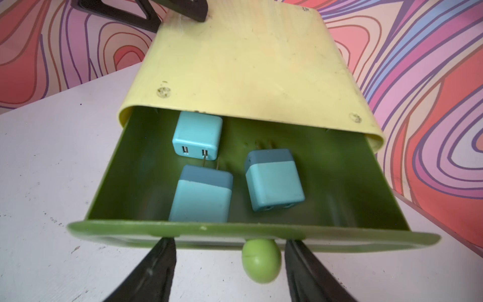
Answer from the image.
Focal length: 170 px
fingertip-to-blue plug at x=275, y=190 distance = 48 mm
